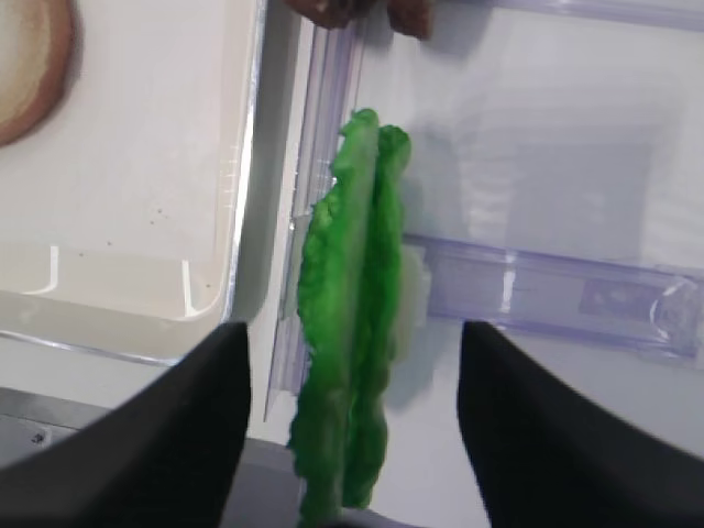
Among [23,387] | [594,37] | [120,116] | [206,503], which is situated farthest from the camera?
[23,387]

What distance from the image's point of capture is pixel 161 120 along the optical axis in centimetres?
22.5

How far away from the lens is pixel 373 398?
0.406 feet

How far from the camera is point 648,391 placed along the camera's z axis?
0.220 metres

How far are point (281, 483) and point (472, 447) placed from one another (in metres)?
0.442

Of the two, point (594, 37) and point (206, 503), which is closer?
point (206, 503)

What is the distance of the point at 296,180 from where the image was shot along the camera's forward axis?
222 mm

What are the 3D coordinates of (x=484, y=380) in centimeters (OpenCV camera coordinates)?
(2.2, 2.3, 9.1)

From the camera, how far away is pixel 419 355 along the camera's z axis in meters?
0.227

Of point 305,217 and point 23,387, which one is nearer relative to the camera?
point 305,217

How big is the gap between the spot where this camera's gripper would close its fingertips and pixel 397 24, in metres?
0.103

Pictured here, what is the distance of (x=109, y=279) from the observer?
0.236m

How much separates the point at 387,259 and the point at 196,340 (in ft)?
0.417

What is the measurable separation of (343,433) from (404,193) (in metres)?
0.123

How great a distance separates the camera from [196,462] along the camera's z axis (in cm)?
6.8

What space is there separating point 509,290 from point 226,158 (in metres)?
0.129

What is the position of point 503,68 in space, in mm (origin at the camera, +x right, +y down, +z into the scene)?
(57, -69, 208)

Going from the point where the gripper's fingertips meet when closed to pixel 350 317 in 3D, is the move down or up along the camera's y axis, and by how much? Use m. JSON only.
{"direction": "up", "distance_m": 0.019}

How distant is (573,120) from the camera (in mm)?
208

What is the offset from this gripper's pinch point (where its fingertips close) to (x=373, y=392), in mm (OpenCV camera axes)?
(4, 0, 4)

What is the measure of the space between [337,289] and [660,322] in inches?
6.76

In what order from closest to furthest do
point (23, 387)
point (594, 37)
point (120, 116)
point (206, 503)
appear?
point (206, 503)
point (594, 37)
point (120, 116)
point (23, 387)

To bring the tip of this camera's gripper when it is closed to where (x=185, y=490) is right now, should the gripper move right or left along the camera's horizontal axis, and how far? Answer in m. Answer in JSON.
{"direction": "left", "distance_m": 0.020}

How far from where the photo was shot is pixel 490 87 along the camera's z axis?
0.209 metres

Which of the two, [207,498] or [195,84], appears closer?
[207,498]

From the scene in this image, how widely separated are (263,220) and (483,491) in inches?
6.28

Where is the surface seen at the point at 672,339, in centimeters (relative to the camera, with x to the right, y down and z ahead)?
(12.7, 3.7, 21.7)
